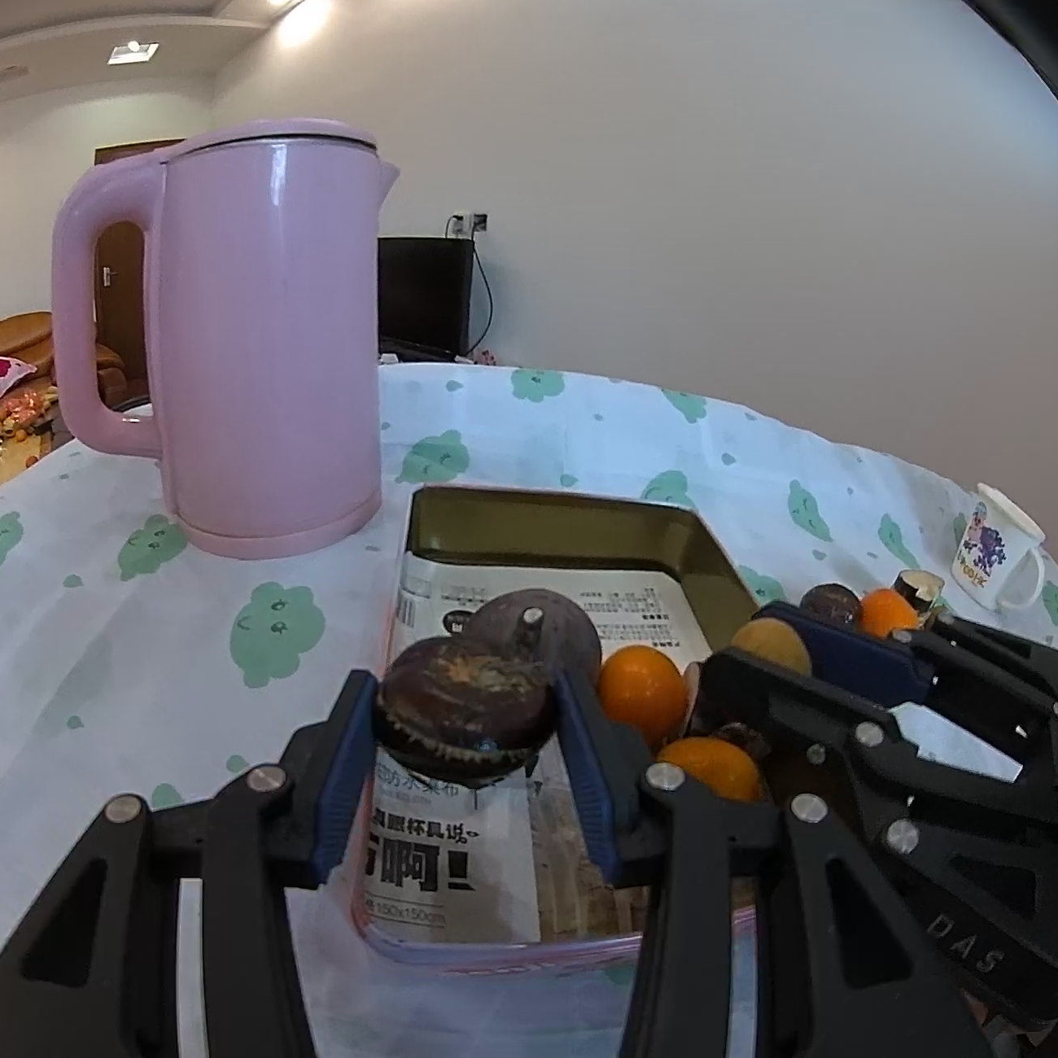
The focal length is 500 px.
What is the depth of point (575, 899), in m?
0.12
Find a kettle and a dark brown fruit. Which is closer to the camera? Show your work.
Kettle: at (256, 218), depth ≈ 17.2 cm
Dark brown fruit: at (469, 714), depth ≈ 10.3 cm
Compare the depths: 10.3 < 17.2
Answer: dark brown fruit
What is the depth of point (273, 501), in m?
0.25
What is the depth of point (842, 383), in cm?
97.8
